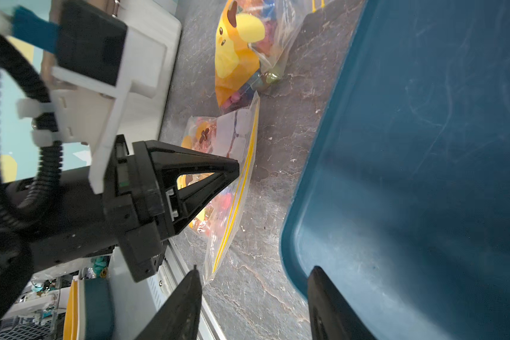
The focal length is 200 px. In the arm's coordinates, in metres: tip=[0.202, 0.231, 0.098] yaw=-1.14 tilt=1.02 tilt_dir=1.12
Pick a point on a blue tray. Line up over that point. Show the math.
Blue tray: pixel (413, 216)
Where the gripper would land: (333, 264)
Offset right in the image ~ 0.053 m
Offset up in the image ~ 0.032 m
Image right, in the arm's axes = (cos(yaw), sin(yaw)) = (cos(-1.14), sin(-1.14)) = (0.418, -0.909)
Image up, in the arm's axes = (-sin(yaw), cos(yaw)) = (0.909, 0.418)
Move = offset right * image right + offset up * image up = 0.053 * (0.418, -0.909) + 0.032 * (0.909, 0.418) = (0.051, -0.035) m
Target = tip + move = (0.202, 0.231) + (0.051, -0.035) = (0.253, 0.196) m
Distance to move = sqrt(0.051**2 + (-0.035)**2) = 0.062 m
Lined up before the move (within 0.02 m)? 0.062 >= 0.02, so no
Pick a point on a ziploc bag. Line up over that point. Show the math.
Ziploc bag: pixel (224, 136)
Where the gripper would land: (333, 264)
Offset right in the image ~ -0.122 m
Offset up in the image ~ 0.131 m
Image right, in the arm's axes = (cos(yaw), sin(yaw)) = (cos(-1.14), sin(-1.14)) = (0.418, -0.909)
Image up, in the arm's axes = (-sin(yaw), cos(yaw)) = (0.909, 0.418)
Move = offset right * image right + offset up * image up = -0.122 * (0.418, -0.909) + 0.131 * (0.909, 0.418) = (0.068, 0.166) m
Target = tip + move = (0.202, 0.231) + (0.068, 0.166) = (0.270, 0.397) m
Distance to move = sqrt(0.068**2 + 0.166**2) = 0.179 m
Lined up before the move (within 0.02 m)? 0.179 >= 0.02, so no
